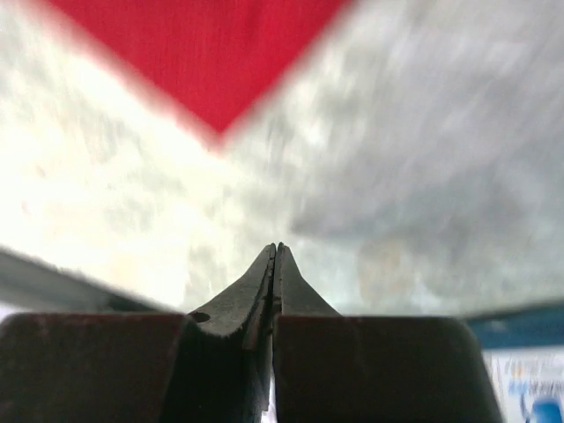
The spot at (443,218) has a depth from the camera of 14.1 cm.
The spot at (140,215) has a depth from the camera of 16.8 cm.
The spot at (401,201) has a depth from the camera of 13.6 cm.
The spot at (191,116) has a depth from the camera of 11.6 cm.
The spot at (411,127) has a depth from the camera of 10.8 cm.
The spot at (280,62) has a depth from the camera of 9.6 cm.
